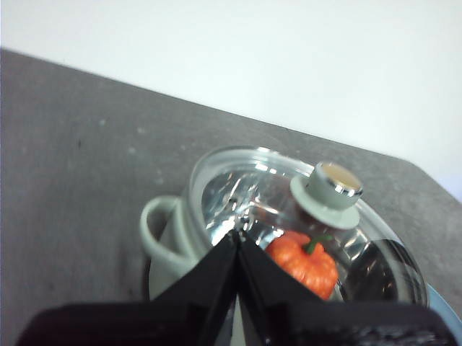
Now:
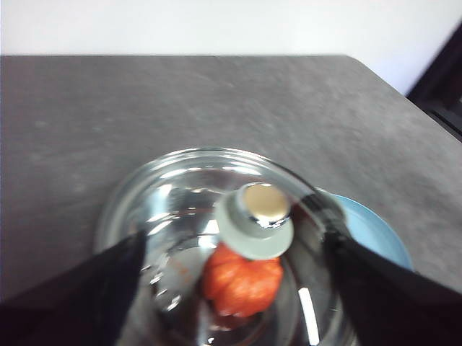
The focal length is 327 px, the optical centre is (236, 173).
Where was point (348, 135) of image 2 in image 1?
[407, 220]
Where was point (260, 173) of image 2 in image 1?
hidden
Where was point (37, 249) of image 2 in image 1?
[114, 209]
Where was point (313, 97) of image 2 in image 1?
[374, 182]
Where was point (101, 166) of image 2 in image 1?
[180, 171]
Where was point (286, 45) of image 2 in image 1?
[353, 137]
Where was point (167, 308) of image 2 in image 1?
hidden
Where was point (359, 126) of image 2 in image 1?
[419, 217]
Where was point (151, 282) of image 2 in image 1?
hidden
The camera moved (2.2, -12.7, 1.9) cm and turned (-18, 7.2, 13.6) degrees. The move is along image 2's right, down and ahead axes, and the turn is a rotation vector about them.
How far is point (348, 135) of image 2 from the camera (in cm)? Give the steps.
In image 1: (407, 220)
Lens distortion: small
Without the rotation = (407, 220) rotated by (18, -7.2, -13.6) degrees = (355, 82)
Parallax in y = 82 − 135 = -53 px
Pixels from centre = 82 − 173 = -91 px
Depth = (focal length × move down − pixels from centre × move ahead) / parallax = (327 × (-12.7) − (-91) × 1.9) / (-53) = (-4152.9 − (-172.9)) / (-53) = -3980 / (-53) = 75.1 cm
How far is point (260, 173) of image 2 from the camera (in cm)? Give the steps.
In image 1: hidden, so can't triangulate
Estimated depth ≈ 38.3 cm
